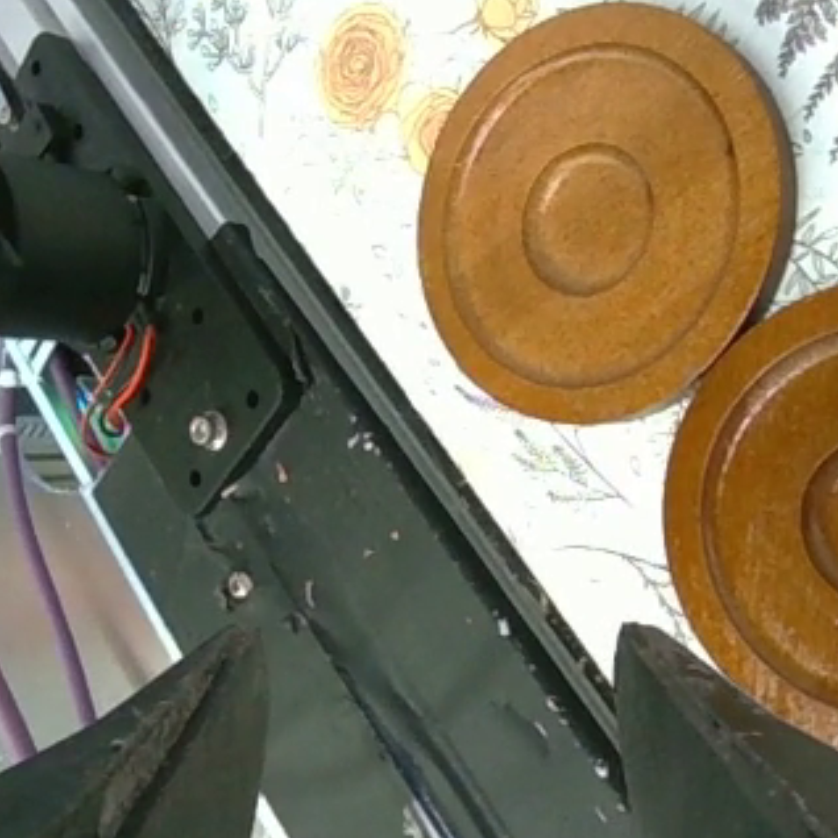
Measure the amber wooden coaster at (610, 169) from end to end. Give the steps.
Real size ≈ 10.7 cm
Opposite edges: (467, 371), (732, 53)
Size in the image = √((732 - 467)² + (371 - 53)²) = 414 px
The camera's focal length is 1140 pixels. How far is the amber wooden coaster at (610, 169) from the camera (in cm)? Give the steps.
Depth = focal length · real size / size in the image = 1140 · 10.7 / 414 = 29.5 cm
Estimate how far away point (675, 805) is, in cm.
11.1
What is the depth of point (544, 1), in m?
0.32
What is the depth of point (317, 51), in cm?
36.9
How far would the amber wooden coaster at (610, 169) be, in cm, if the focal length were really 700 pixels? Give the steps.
Depth = focal length · real size / size in the image = 700 · 10.7 / 414 = 18.1 cm
